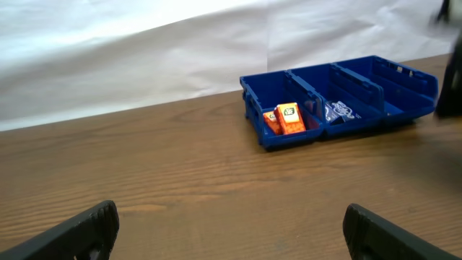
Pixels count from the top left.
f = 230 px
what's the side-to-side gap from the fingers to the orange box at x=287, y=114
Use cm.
8.4 cm to the right
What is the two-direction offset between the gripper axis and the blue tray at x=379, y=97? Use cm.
22.5 cm to the right / 4.4 cm down
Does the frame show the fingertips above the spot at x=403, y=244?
yes
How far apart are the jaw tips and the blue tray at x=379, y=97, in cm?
37.7 cm
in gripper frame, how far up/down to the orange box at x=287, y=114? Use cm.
7.8 cm down
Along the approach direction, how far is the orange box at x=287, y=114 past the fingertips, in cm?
30.1 cm
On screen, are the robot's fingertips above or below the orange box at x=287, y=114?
below
